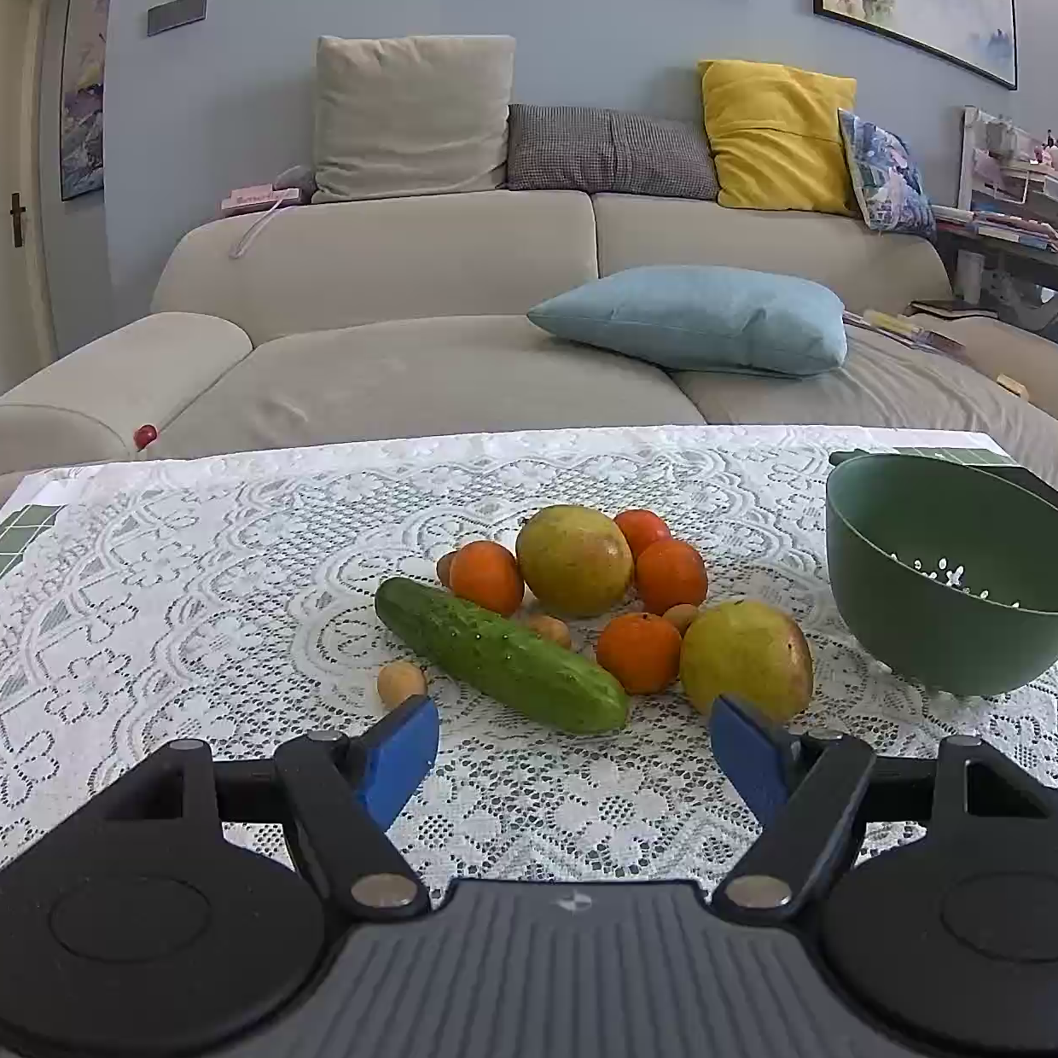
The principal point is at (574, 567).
Locate the cucumber in 3D relative to the camera. Output x, y, z in inches, where the axes are x forward, y left, z up.
Answer:
11.9, 1.7, -1.8
